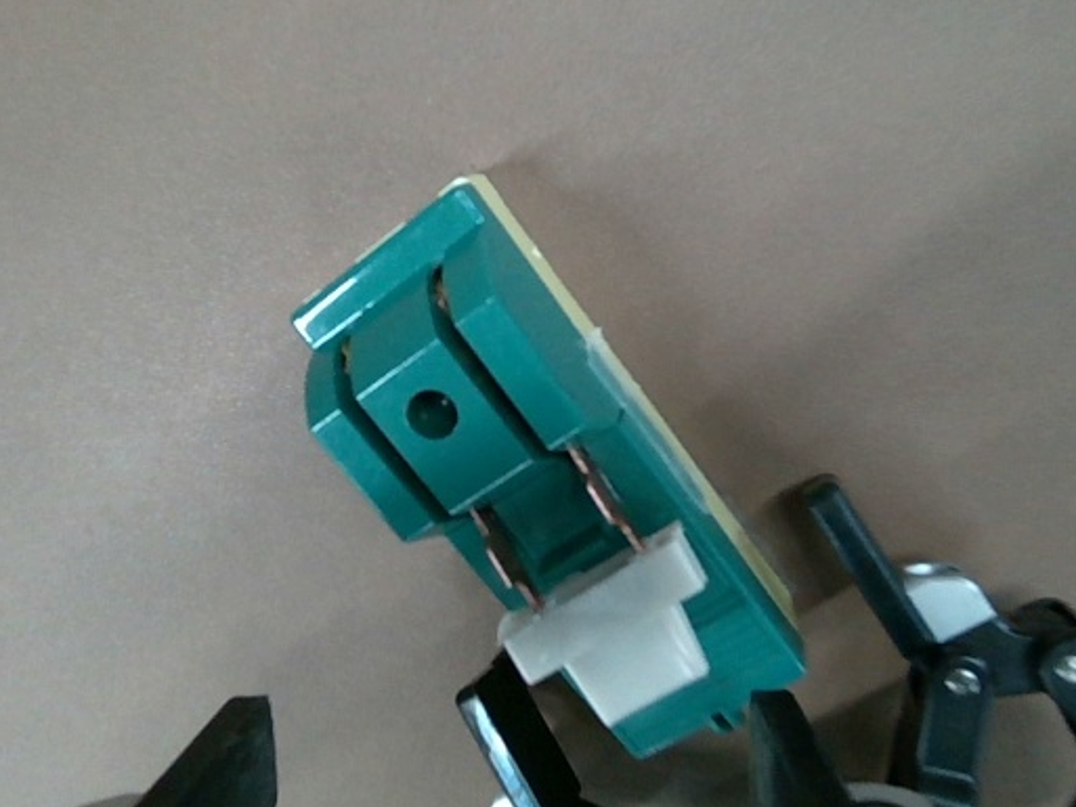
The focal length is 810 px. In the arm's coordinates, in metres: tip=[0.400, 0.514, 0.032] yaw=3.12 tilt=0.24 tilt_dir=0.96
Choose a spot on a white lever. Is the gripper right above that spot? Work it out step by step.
White lever: pixel (615, 640)
Where the gripper would land: (541, 609)
Error right in the image: about 0.022 m
Error up in the image: about 0.022 m, after correcting for the viewing angle (in raw pixels, the point is below the landing spot)
Image right, in the arm's axes = (cos(yaw), sin(yaw)) = (cos(3.12), sin(3.12)) = (-1.000, 0.022)
Image up, in the arm's axes = (-sin(yaw), cos(yaw)) = (-0.022, -1.000)
Move = error right * image right + error up * image up = 0.022 * (-1.000, 0.022) + 0.022 * (-0.022, -1.000) = (-0.022, -0.022) m
Goal = tip + move = (0.400, 0.514) + (-0.022, -0.022) = (0.378, 0.492) m
Distance to move = sqrt((-0.022)^2 + (-0.022)^2) = 0.031 m
Lined up (within 0.02 m)? 0.031 >= 0.02, so no
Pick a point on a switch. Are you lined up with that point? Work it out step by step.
Switch: pixel (523, 474)
Where the gripper would land: (541, 609)
Error right in the image: about 0.006 m, after correcting for the viewing angle (in raw pixels, the point is left of the landing spot)
Error up in the image: about 0.055 m
Image right, in the arm's axes = (cos(yaw), sin(yaw)) = (cos(3.12), sin(3.12)) = (-1.000, 0.022)
Image up, in the arm's axes = (-sin(yaw), cos(yaw)) = (-0.022, -1.000)
Move = error right * image right + error up * image up = 0.006 * (-1.000, 0.022) + 0.055 * (-0.022, -1.000) = (-0.007, -0.055) m
Goal = tip + move = (0.400, 0.514) + (-0.007, -0.055) = (0.393, 0.459) m
Distance to move = sqrt((-0.007)^2 + (-0.055)^2) = 0.055 m
Lined up (within 0.02 m)? 0.055 >= 0.02, so no
